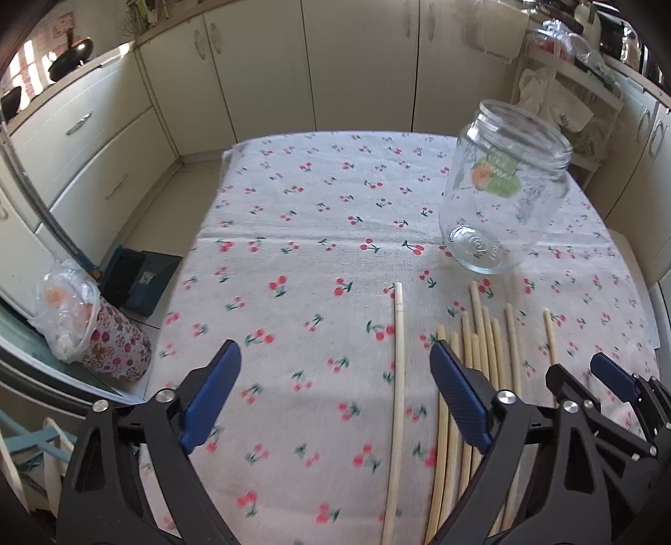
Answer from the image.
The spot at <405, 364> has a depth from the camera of 15.1 centimeters.
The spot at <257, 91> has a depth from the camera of 78.2 centimeters.
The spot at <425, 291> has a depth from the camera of 18.0 centimeters.
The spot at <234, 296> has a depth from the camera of 18.3 centimeters.
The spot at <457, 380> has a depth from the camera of 8.1 centimeters.
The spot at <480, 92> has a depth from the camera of 62.2 centimeters.
